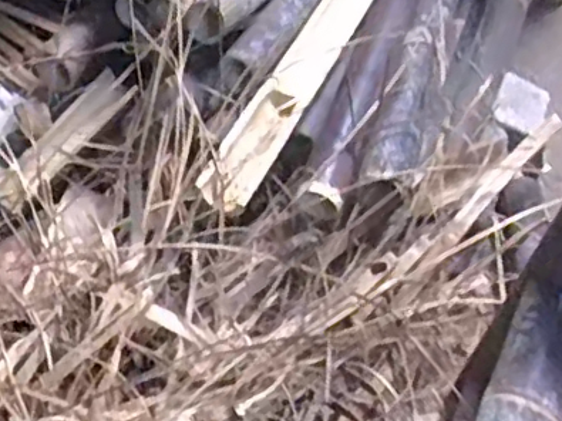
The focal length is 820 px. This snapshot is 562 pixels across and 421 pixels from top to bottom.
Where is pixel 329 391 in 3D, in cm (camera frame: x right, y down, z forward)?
(5.5, 20.7, 95.3)

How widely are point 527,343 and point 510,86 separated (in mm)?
671

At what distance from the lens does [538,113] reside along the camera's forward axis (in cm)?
128.3

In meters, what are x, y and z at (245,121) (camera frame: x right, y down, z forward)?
(-0.047, -0.116, 1.069)

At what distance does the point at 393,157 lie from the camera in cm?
105.5

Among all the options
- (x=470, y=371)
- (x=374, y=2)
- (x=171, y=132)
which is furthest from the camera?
(x=374, y=2)

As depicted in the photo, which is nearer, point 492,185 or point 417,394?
point 417,394

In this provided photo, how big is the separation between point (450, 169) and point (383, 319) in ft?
0.751

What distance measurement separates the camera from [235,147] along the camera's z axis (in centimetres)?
105.9

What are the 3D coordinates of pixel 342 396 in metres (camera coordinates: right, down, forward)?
(0.069, 0.212, 0.953)

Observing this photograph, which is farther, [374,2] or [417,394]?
[374,2]

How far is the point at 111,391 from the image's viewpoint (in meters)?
0.938

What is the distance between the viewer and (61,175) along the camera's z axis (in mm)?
1059

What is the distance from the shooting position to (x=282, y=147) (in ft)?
3.484

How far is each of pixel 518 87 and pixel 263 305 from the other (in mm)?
583

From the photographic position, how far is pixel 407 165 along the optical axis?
1074 mm

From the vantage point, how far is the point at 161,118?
3.470ft

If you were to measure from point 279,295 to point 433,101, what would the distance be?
0.340 m

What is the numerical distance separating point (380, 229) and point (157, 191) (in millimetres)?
293

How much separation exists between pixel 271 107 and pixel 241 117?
0.156 ft

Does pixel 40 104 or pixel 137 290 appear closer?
pixel 137 290

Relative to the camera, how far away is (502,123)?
1319mm

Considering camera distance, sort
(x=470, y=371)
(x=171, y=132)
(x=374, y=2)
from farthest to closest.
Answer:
1. (x=374, y=2)
2. (x=171, y=132)
3. (x=470, y=371)
